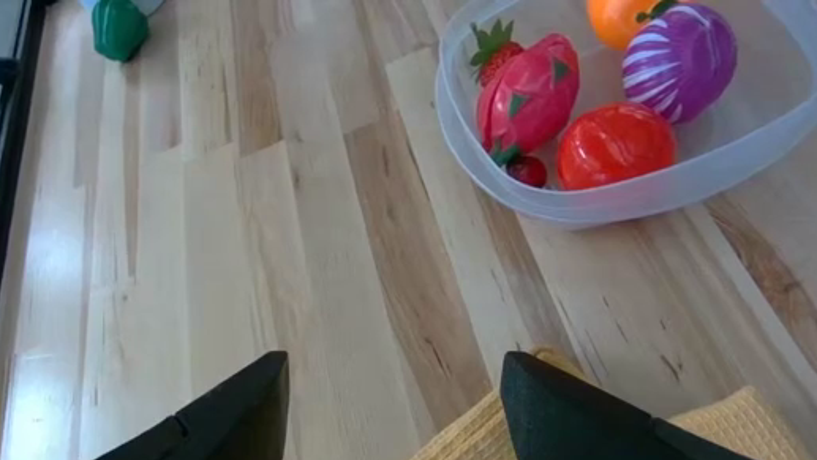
Where would you grab the red tomato at pixel (617, 144), its left or right side, to pull it out toward the nearest side edge of the image? Answer: Right.
If the picture were flipped upside down, would the red tomato at pixel (617, 144) be above the produce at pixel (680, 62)? Answer: Yes.
Relative to the produce, which way, right or left in the camera view, is the gripper's sideways misalignment? Answer: Left.
If the produce is the target, which direction of camera turn would correct the aim, right or left? Answer: Right.
